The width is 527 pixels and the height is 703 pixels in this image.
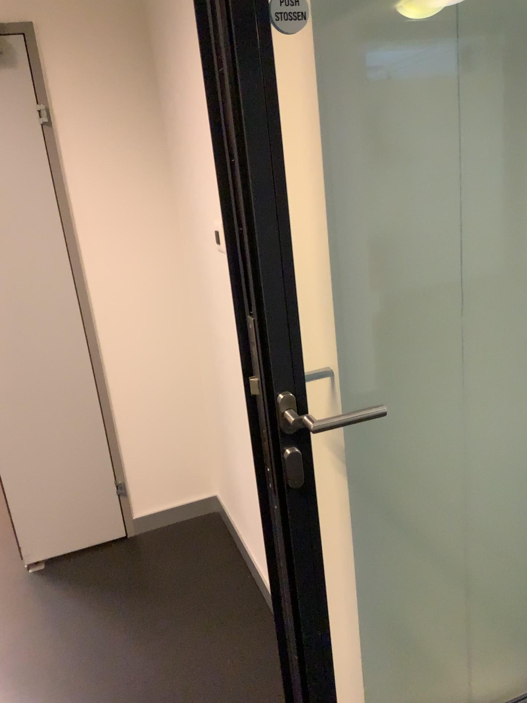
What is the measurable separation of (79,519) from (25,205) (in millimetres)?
1300

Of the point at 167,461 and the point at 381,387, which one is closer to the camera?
the point at 381,387

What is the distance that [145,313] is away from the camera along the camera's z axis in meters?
2.41

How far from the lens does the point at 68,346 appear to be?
2.31 meters

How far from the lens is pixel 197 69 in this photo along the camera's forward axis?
1.64 meters

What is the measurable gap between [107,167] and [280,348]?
1571mm

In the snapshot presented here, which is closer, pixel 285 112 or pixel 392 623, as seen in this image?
pixel 285 112

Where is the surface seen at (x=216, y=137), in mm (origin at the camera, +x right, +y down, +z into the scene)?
(-68, -311, 883)

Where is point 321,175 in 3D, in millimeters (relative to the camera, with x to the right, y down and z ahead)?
(103, -295, 1030)

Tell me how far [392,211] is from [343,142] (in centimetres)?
16

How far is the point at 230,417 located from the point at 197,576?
68 cm

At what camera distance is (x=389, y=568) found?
50.2 inches

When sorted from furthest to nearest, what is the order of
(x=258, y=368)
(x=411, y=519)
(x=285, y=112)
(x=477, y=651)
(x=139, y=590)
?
(x=139, y=590) > (x=477, y=651) > (x=411, y=519) > (x=285, y=112) > (x=258, y=368)

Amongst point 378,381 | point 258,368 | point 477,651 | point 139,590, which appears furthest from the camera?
point 139,590

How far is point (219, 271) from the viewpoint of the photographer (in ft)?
6.59

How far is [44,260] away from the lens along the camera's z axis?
7.21 feet

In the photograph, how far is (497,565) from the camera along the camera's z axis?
1383 millimetres

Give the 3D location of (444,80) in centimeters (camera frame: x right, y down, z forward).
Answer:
(33, -47, 105)

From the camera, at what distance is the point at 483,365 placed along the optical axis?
1228mm

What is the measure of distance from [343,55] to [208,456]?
6.32 ft

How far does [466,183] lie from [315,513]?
68cm

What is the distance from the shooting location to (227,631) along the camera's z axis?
6.36 feet

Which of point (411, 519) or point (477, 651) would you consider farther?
point (477, 651)
